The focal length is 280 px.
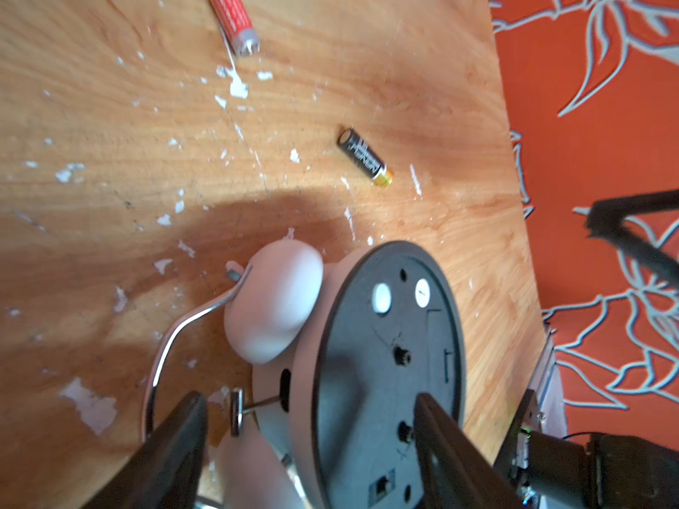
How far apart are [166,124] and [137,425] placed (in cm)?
11.0

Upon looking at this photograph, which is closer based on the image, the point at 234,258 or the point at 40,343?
the point at 40,343

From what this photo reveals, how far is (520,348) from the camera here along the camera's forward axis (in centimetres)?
44.7

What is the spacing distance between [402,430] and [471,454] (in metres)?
0.024

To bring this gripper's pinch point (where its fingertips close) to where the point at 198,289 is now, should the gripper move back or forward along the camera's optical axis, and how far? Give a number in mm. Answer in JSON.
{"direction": "forward", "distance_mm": 21}

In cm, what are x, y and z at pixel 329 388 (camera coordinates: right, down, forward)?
(-0.4, 4.3, 9.8)

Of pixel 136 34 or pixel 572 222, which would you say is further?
pixel 572 222

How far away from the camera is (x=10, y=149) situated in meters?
0.080

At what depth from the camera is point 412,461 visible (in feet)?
0.261

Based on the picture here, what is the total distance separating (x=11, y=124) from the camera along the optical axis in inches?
3.15

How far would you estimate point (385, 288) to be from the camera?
12.6cm

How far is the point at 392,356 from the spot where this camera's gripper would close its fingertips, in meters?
0.042

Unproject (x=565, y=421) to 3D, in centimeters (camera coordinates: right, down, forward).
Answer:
(44.5, 31.1, 61.2)

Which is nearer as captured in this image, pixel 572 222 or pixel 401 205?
pixel 401 205

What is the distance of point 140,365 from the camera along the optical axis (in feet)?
0.329

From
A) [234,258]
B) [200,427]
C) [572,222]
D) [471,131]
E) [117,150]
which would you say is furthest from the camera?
[572,222]

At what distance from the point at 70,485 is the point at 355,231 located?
0.169m

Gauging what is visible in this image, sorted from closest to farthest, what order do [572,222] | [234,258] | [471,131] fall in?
[234,258]
[471,131]
[572,222]

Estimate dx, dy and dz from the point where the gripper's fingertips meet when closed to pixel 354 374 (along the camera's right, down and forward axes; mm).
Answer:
(12, -6, 11)

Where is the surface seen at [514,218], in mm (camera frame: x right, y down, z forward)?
(285, -56, 492)

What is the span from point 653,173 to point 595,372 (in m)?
0.345

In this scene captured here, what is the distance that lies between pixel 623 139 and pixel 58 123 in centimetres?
70.6

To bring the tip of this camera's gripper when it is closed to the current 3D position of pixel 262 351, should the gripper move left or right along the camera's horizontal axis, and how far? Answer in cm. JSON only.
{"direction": "left", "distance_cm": 2.1}

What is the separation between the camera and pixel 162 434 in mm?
64

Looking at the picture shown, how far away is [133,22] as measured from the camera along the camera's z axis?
4.21 inches

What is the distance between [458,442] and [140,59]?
0.163 meters

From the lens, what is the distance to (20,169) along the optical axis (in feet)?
0.265
